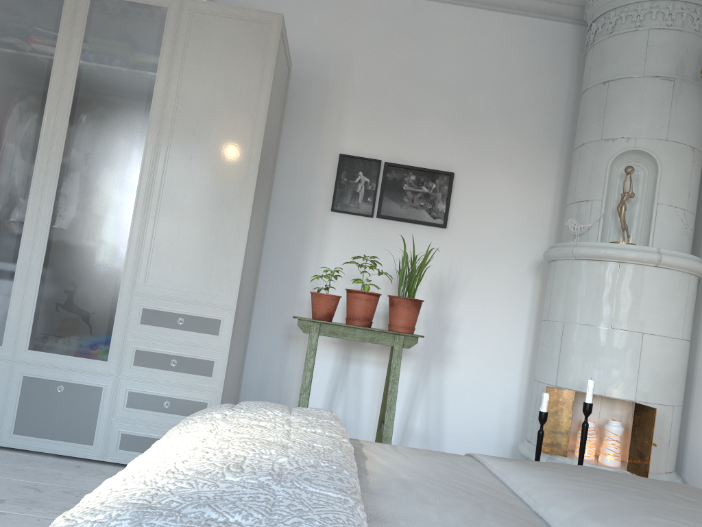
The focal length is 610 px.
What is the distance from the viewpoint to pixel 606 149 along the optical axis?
3.01 m

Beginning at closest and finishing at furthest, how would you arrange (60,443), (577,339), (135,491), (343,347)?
(135,491) < (60,443) < (577,339) < (343,347)

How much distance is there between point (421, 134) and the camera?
3.61 m

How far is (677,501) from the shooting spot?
108cm

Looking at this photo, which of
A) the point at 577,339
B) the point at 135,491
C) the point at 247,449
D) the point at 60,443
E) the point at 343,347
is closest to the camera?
the point at 135,491

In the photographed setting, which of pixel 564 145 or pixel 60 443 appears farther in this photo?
pixel 564 145

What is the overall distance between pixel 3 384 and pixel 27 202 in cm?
327

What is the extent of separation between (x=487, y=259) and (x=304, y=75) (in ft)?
5.05

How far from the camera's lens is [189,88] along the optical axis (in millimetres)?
2832

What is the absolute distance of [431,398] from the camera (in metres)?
3.53

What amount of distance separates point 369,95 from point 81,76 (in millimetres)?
3723

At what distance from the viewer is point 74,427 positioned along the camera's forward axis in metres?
2.74

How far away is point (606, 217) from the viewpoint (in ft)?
9.86

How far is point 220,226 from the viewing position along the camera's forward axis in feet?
9.20

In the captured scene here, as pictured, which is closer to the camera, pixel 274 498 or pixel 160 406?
pixel 274 498

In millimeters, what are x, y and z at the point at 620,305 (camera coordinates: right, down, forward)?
(1255, 141, 2829)

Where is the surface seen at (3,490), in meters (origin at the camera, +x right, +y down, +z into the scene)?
(-1.29, 0.80, 2.26)

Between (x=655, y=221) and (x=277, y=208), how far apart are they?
6.54 feet

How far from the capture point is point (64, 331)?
4.95 metres

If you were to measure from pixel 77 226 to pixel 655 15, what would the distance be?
14.8 ft

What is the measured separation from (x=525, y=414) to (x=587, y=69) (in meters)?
1.95

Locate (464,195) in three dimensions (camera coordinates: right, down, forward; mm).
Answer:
(671, -470, 3597)

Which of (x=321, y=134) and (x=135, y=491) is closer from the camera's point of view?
(x=135, y=491)
